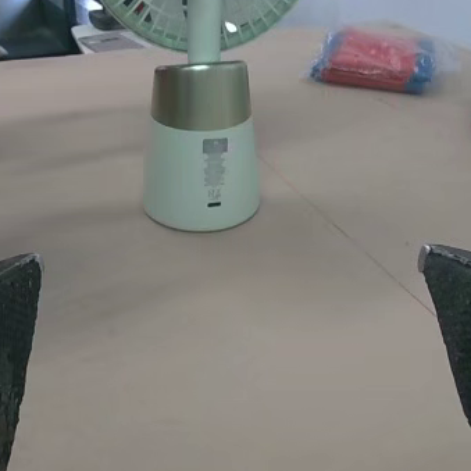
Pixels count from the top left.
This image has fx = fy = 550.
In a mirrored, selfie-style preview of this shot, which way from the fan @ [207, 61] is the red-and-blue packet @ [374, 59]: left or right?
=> left
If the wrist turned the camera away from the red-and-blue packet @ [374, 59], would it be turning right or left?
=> left
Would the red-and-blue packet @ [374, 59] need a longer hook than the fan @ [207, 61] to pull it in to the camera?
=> yes
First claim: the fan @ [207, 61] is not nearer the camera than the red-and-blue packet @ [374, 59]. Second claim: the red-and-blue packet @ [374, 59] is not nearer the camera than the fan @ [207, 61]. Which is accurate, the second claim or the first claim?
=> the second claim
